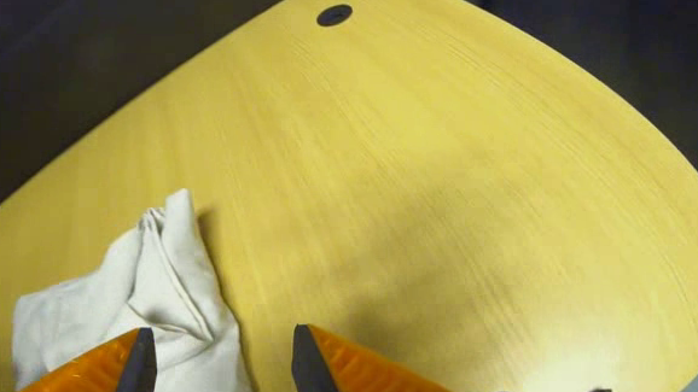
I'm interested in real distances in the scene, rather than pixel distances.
Q1. How far does point (232, 332) sit from point (397, 156)?
A1. 22.8 centimetres

Q2. Point (312, 51) and point (232, 332): which one is nearer to the camera?
A2. point (232, 332)

Q3. Who's farther from the camera here, point (397, 156) or point (486, 325)?
A3. point (397, 156)

Q4. How far from the camera would you say point (325, 171) is?
A4. 37.8 centimetres

Q5. what depth is point (27, 291) at
A5. 42.4 centimetres

Q6. Depth estimate for point (329, 63), please.
A6. 46.4 centimetres

Q7. What is the direct line distance between point (312, 51) and point (27, 291)?
A7. 59.6 centimetres

